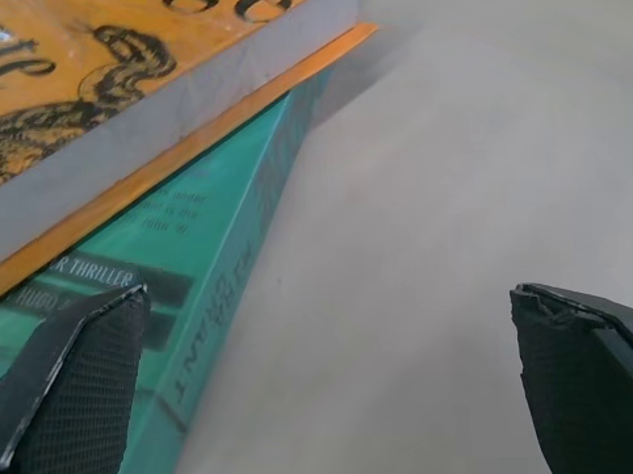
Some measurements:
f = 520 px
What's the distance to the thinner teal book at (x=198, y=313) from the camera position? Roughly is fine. The thinner teal book at (x=198, y=313) is at a depth of 0.13 m.
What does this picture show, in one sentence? It shows a close view from a gripper, with its two dark fingers at the sides, looking at an orange book stacked on a teal book on a pale surface.
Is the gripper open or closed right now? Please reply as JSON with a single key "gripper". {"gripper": "open"}
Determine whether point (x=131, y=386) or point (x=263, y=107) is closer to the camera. Of point (x=131, y=386) and point (x=263, y=107), the lower depth value goes to point (x=131, y=386).
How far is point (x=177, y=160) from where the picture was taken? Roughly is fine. The distance between the camera and point (x=177, y=160) comes out to 0.16 m.
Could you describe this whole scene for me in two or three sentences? Two books are stacked on the left side of a plain, pale grey surface, with an orange-covered one resting on top of a teal one. The orange cover has black drawings and lettering, and the teal book has dark print on its cover and spine. Two dark gripper fingers reach in from the lower left and right edges, and the rest of the surface looks empty.
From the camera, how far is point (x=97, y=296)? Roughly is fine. The estimated depth of point (x=97, y=296) from the camera is 0.08 m.
